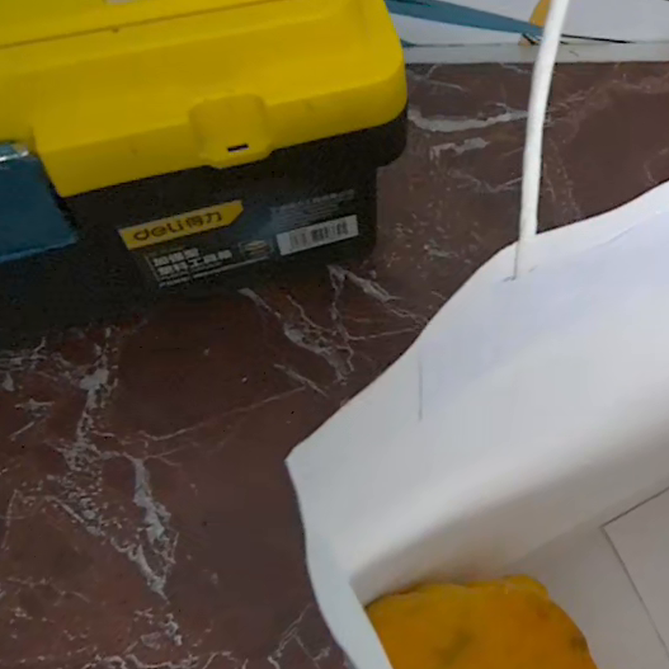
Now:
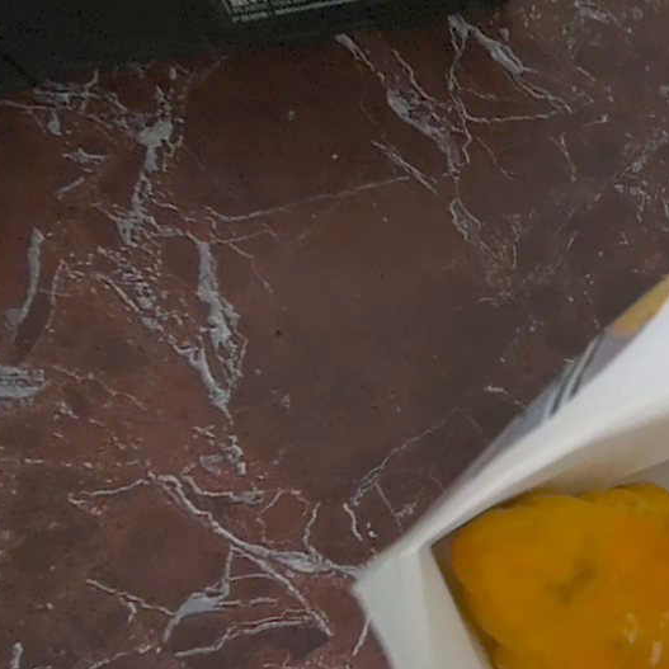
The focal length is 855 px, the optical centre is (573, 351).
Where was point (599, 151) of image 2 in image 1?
hidden
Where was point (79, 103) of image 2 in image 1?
[29, 364]
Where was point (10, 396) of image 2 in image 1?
out of view
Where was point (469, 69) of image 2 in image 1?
[347, 302]
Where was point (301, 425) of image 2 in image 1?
[228, 596]
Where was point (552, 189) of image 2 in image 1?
hidden
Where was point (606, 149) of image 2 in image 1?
hidden
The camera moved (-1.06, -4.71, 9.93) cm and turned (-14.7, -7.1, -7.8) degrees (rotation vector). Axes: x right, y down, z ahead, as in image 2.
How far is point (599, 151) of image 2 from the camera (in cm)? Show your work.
In image 1: hidden, so can't triangulate
Estimated depth ≈ 37.2 cm
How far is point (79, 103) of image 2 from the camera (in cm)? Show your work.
In image 1: (29, 364)
Lens distortion: small, but non-square pixels can throw off triangulation
Estimated depth ≈ 35.3 cm
